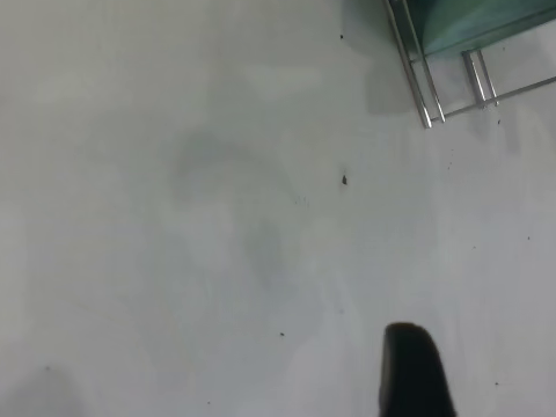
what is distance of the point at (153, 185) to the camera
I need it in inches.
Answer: From the lens, the point at (153, 185) is about 9.9 inches away.
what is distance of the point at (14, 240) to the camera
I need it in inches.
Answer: From the lens, the point at (14, 240) is about 8.3 inches away.
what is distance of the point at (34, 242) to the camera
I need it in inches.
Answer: From the lens, the point at (34, 242) is about 8.5 inches away.
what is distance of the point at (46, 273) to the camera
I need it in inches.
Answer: From the lens, the point at (46, 273) is about 8.5 inches away.
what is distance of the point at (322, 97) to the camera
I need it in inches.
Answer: From the lens, the point at (322, 97) is about 13.3 inches away.
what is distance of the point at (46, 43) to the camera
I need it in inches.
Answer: From the lens, the point at (46, 43) is about 9.1 inches away.
